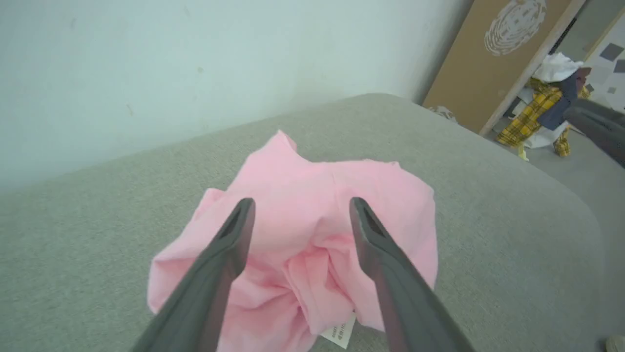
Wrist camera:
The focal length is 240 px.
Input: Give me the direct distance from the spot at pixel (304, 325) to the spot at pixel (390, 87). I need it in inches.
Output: 34.2 in
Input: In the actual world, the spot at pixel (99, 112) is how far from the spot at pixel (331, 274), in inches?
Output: 16.7 in
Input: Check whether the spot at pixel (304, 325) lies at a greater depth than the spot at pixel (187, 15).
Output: Nope
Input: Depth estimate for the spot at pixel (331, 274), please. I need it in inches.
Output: 6.0 in
